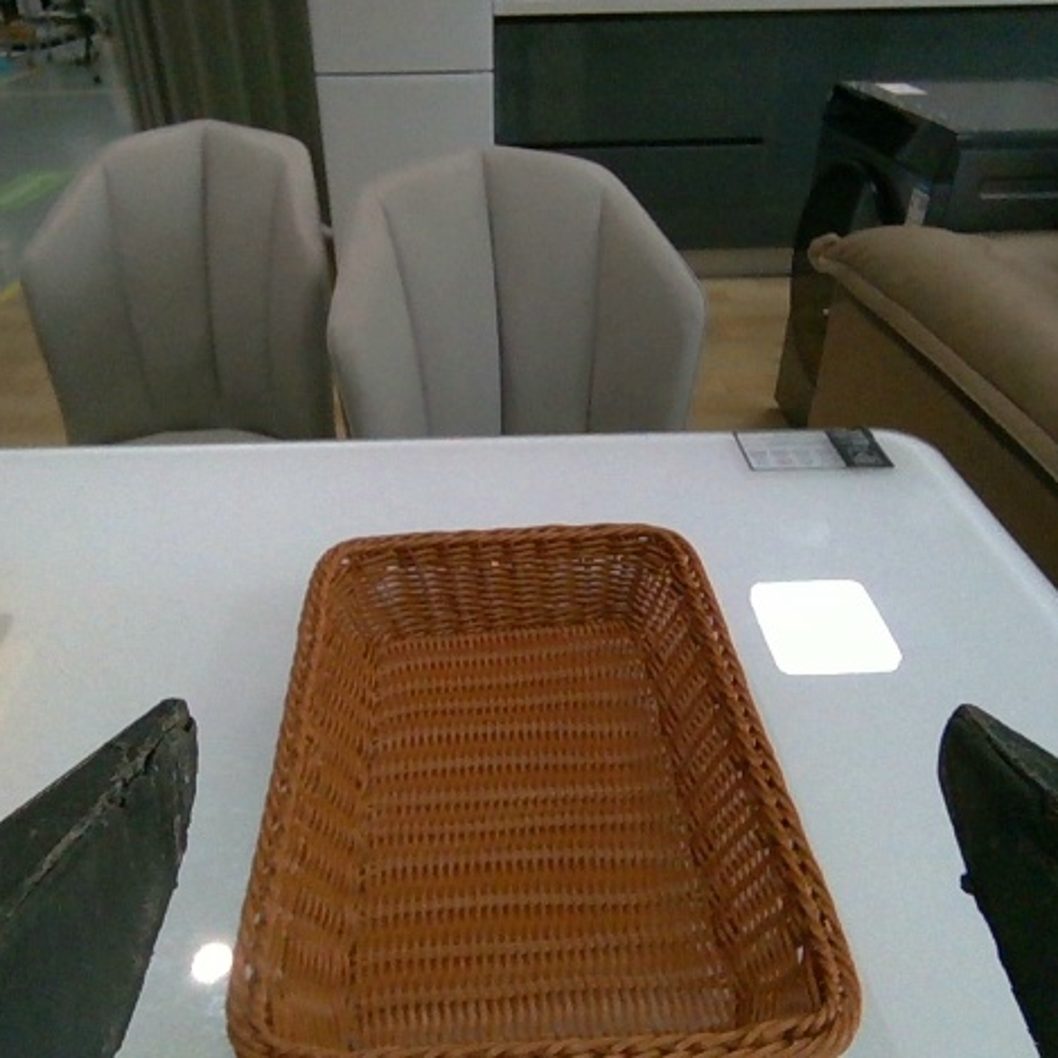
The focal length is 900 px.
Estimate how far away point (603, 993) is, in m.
0.399
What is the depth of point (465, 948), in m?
0.417
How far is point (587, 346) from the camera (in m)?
1.133
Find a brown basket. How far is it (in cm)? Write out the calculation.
Pixel: (531, 842)
Opposite edges: (269, 791), (786, 791)
Size in the image = 786 − 269 = 517 px
Actual size ≈ 24.4 cm
Distance = focal length × actual size ÷ size in the image = 900 × 24.4 ÷ 517 = 42.5 cm
